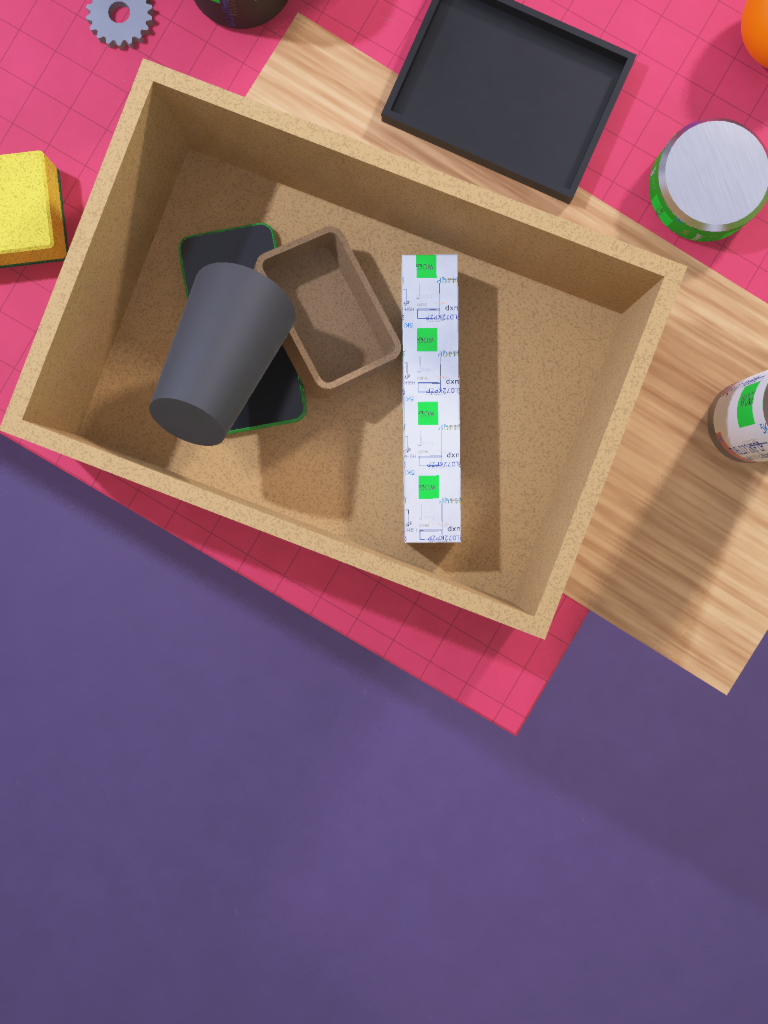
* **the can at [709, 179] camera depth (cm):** 73.2
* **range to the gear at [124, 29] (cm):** 76.1
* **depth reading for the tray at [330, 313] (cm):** 75.1
